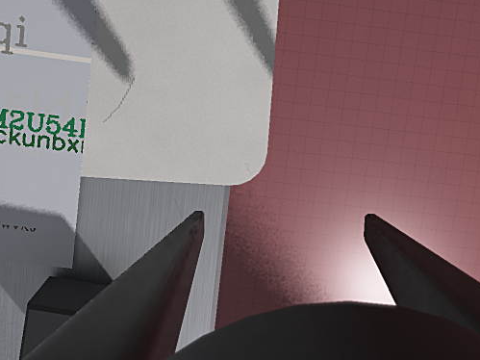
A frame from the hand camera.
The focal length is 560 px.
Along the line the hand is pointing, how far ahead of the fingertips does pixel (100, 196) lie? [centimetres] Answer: 3 cm.
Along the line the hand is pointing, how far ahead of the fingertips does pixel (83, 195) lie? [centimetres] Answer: 3 cm.
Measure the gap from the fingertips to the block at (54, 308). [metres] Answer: 0.08 m.
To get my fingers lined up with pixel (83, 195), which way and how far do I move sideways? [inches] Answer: Left: 3 in.
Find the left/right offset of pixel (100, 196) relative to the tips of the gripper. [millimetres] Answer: Left: 66 mm.
